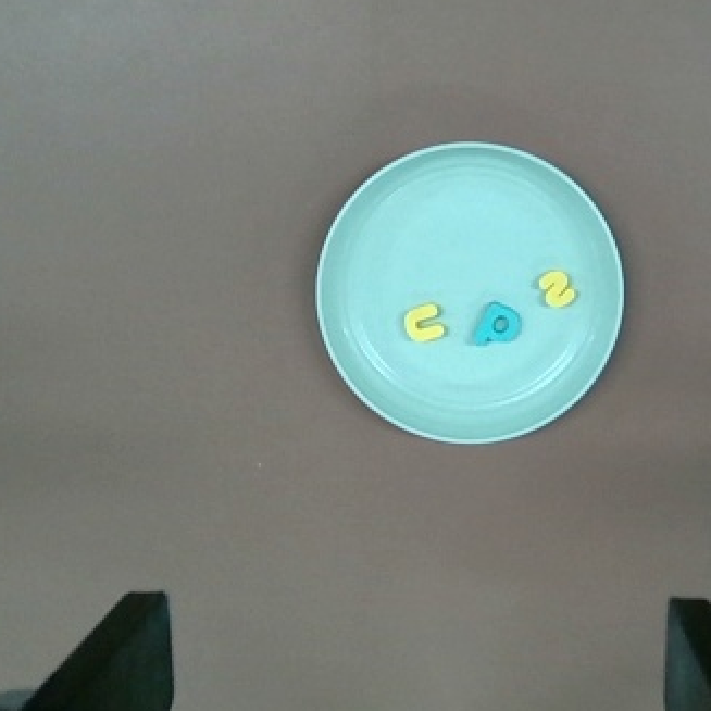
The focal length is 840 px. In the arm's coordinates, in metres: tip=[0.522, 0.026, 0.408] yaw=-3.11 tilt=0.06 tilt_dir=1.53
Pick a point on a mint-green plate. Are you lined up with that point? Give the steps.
Mint-green plate: pixel (459, 225)
Going straight down, the gripper lands at: (461, 293)
Offset right in the image ≈ -0.001 m
Offset up in the image ≈ 0.046 m
Image right, in the arm's axes = (cos(yaw), sin(yaw)) = (cos(-3.11), sin(-3.11)) = (-1.000, -0.032)
Image up, in the arm's axes = (-sin(yaw), cos(yaw)) = (0.032, -1.000)
Move = offset right × image right + offset up × image up = -0.001 × (-1.000, -0.032) + 0.046 × (0.032, -1.000) = (0.002, -0.046) m
Goal = tip + move = (0.522, 0.026) + (0.002, -0.046) = (0.524, -0.020) m
Distance to move = √(0.002² + (-0.046)²) = 0.046 m
Lined up (within 0.02 m)? 0.046 ≥ 0.02, so no
